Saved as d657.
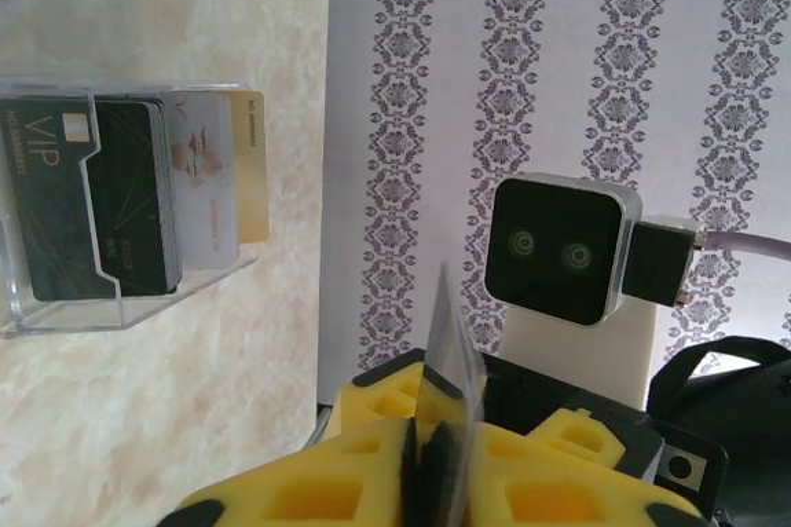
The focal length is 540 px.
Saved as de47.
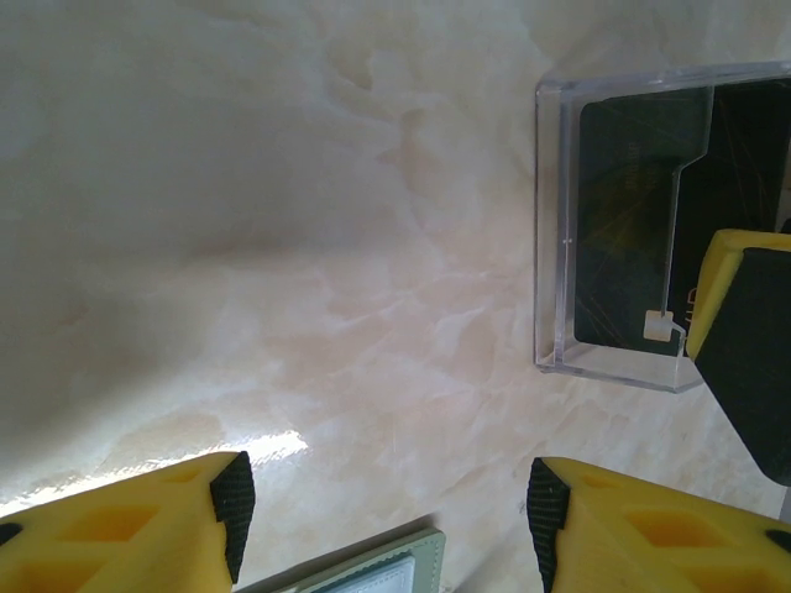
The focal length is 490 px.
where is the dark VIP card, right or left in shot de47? right
